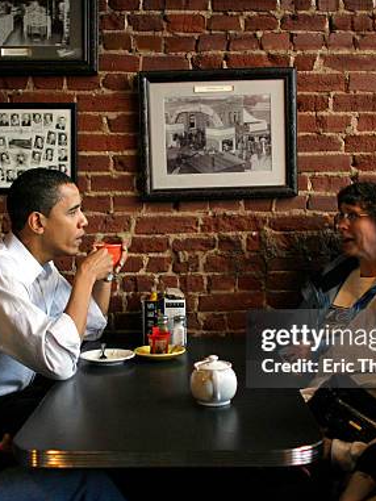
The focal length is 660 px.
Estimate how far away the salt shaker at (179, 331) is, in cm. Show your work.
Opposite edges: (178, 315), (178, 348)
Actual span ≈ 11.4 cm
Span in pixels = 348 - 315 = 33 px
Depth = focal length × actual span / span in pixels = 660 × 11.4 / 33 = 228.0 cm
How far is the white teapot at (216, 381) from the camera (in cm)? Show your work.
Opposite edges: (213, 355), (214, 407)
Actual span ≈ 12.4 cm
Span in pixels = √((214 - 213)² + (407 - 355)²) = 52 px
Depth = focal length × actual span / span in pixels = 660 × 12.4 / 52 = 157.4 cm
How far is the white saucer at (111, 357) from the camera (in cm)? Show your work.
Opposite edges: (79, 356), (134, 356)
Actual span ≈ 17.1 cm
Span in pixels = 134 - 79 = 55 px
Depth = focal length × actual span / span in pixels = 660 × 17.1 / 55 = 205.2 cm
